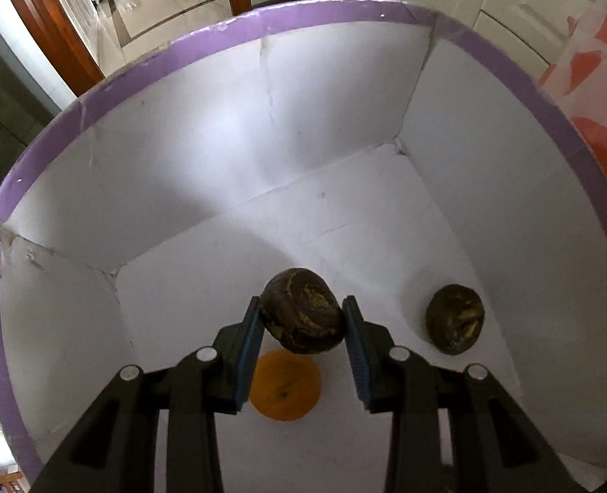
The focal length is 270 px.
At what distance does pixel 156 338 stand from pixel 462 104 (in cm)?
23.0

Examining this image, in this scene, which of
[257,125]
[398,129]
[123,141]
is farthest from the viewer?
[398,129]

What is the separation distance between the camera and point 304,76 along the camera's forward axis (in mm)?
109

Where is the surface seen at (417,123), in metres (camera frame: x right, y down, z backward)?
(0.075, -0.080, -0.150)

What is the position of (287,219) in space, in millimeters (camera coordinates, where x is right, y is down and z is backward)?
(-10, -17, -170)

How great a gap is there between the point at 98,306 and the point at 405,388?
17.7 centimetres

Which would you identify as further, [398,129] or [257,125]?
[398,129]

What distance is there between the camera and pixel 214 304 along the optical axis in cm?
15.6

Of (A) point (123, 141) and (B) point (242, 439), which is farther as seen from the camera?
(B) point (242, 439)

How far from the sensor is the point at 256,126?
127 millimetres

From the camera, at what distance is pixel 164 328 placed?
152 mm

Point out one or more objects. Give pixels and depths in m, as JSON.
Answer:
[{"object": "white box", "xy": [201, 197], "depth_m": 0.152}, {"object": "dark fruit", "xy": [301, 314], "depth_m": 0.097}]

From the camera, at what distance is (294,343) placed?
0.318 ft

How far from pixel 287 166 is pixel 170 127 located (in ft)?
0.267

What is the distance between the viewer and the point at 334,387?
0.142 m

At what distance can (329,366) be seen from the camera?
145 millimetres

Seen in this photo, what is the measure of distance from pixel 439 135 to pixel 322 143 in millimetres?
75

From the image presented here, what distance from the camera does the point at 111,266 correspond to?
6.02 inches
